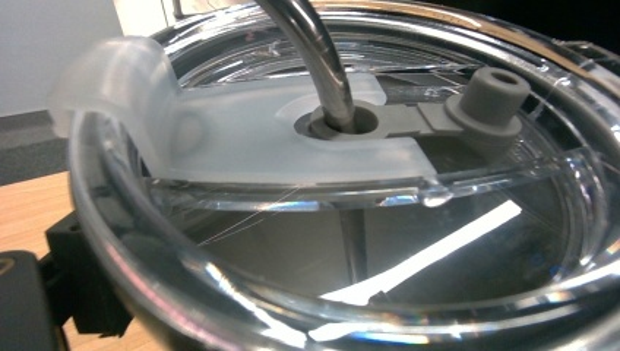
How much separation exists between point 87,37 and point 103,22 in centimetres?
9.8

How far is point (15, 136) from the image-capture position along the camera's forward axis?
4.713 ft

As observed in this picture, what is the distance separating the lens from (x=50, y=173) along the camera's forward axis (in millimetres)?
1281

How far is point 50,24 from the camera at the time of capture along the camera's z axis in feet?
4.32

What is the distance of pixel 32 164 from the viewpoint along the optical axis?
131.2 cm

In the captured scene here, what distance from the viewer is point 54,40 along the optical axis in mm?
1359

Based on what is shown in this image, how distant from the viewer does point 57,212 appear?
1.184 feet

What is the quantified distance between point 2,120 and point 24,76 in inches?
9.68

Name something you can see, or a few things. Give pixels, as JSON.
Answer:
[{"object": "clear round lid", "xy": [351, 190]}]

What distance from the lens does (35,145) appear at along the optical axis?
1401 millimetres

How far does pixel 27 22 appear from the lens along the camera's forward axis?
128.0 centimetres

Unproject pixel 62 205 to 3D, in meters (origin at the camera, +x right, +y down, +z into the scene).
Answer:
(-0.291, 0.035, 0.369)

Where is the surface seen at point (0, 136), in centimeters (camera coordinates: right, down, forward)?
(-140.2, -17.7, 143.0)
